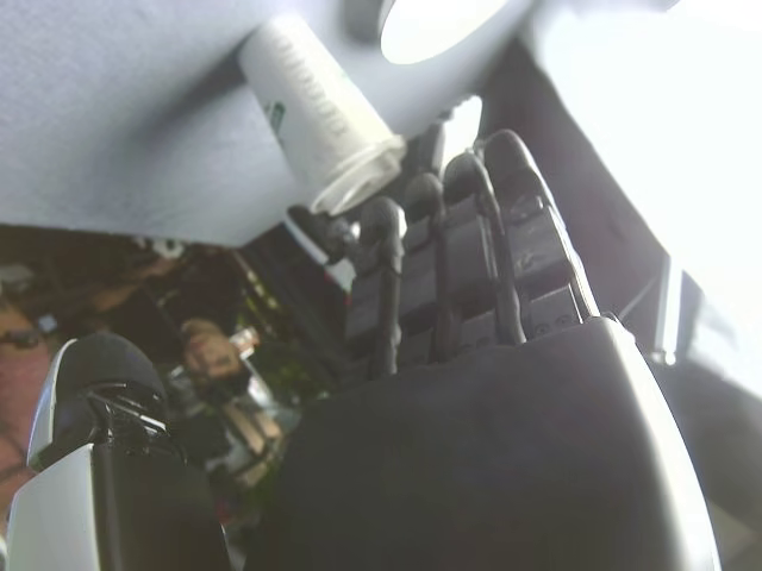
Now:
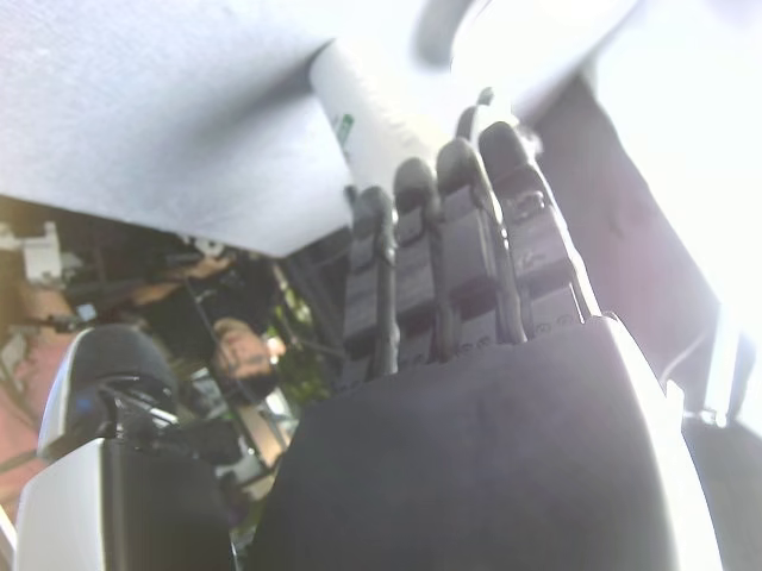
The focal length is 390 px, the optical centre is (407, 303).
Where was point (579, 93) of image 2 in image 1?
[518, 55]
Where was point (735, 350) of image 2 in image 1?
[679, 294]
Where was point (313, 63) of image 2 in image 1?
[240, 55]
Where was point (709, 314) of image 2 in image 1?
[654, 262]
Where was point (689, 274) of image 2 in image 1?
[635, 226]
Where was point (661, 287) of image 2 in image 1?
[610, 241]
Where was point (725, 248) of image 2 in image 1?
[665, 198]
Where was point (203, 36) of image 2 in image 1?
[119, 40]
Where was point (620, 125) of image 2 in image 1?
[560, 86]
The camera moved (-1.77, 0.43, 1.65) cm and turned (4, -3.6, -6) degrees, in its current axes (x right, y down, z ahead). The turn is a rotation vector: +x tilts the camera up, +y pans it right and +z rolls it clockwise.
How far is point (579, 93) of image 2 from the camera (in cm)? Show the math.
Same point in image 1: (518, 55)
Lens distortion: small
With the camera's turn undone = (518, 55) rotated by (-4, 3.6, 6) degrees = (564, 101)
Parallax in x = 564 - 579 = -15 px
Pixels from centre = 564 - 407 = 157 px
Depth = (focal length × move right - pixels from centre × move ahead) / parallax = (390 × (-1.77) - 157 × 1.65) / (-15) = (-690.3 - 259.05) / (-15) = -949.35 / (-15) = 63.3 cm
